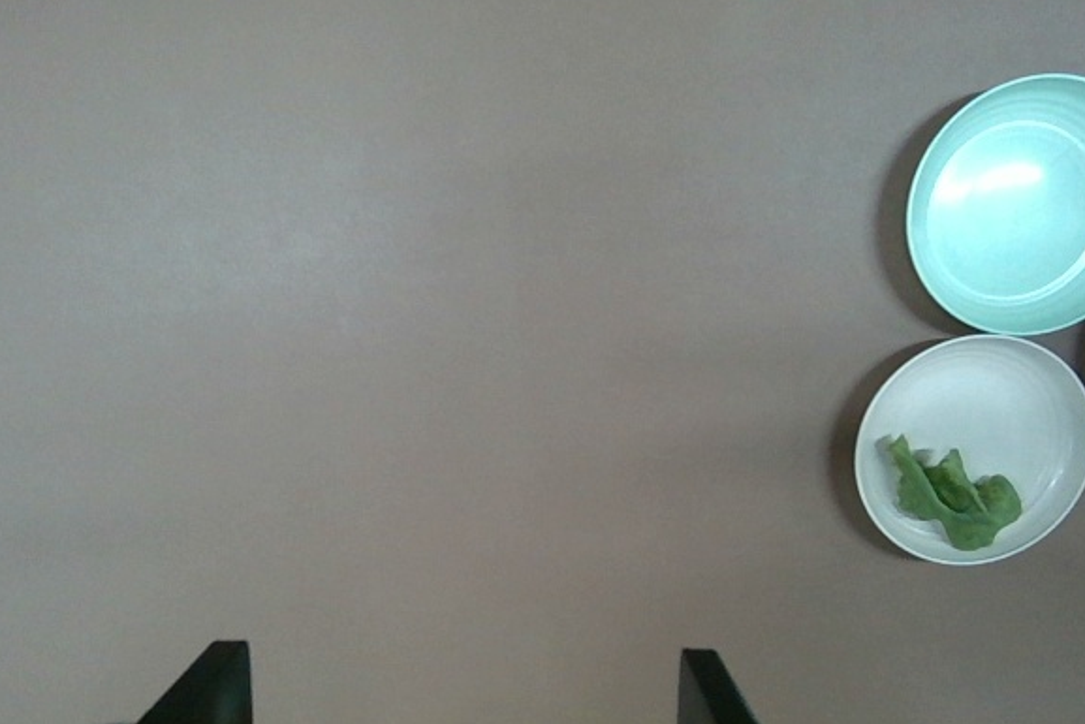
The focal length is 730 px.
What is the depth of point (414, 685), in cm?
67.4
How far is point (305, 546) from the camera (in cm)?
65.2
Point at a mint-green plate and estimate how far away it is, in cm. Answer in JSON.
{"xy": [1008, 188], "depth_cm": 57.8}
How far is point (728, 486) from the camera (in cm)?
63.5
